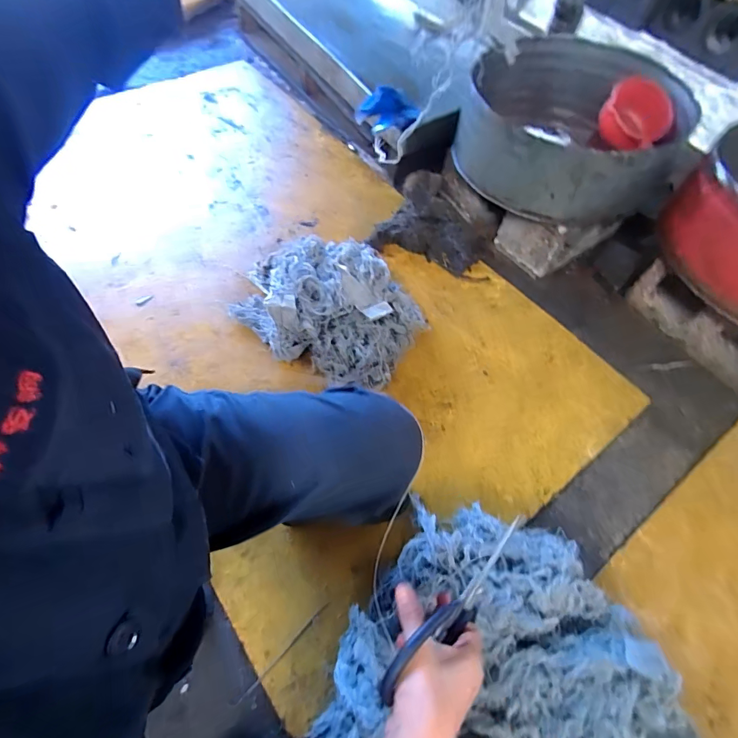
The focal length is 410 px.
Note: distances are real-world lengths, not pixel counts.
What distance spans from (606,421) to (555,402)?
0.120m

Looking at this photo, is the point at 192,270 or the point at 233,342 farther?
the point at 192,270

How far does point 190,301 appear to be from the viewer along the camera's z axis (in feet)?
3.539

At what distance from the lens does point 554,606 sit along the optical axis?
0.640 m

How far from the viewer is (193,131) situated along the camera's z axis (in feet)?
4.702

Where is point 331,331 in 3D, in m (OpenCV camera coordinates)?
(-0.089, -0.088, 0.975)

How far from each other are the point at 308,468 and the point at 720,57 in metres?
2.575

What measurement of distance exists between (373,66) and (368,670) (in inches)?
73.86

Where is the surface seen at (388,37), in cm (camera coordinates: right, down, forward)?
(7.2, -125.2, 155.4)

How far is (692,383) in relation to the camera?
101.4 cm

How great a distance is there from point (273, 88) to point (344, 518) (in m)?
1.641

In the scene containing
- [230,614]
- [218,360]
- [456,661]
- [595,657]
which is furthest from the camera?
[218,360]

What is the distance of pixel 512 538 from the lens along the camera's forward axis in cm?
72.0

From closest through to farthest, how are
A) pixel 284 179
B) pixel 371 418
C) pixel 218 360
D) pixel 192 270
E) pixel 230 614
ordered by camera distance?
pixel 371 418 < pixel 230 614 < pixel 218 360 < pixel 192 270 < pixel 284 179

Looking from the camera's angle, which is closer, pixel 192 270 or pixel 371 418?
pixel 371 418

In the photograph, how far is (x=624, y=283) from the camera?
114.0 centimetres

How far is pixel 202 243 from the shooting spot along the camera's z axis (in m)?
1.188

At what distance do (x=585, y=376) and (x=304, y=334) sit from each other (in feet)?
2.274

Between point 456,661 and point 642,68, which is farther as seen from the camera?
point 642,68

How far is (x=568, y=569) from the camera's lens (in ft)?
2.194

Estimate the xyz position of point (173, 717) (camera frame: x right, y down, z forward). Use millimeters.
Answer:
(-313, 558, 660)

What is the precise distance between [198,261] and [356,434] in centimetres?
94.0

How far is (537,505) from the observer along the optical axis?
0.842m
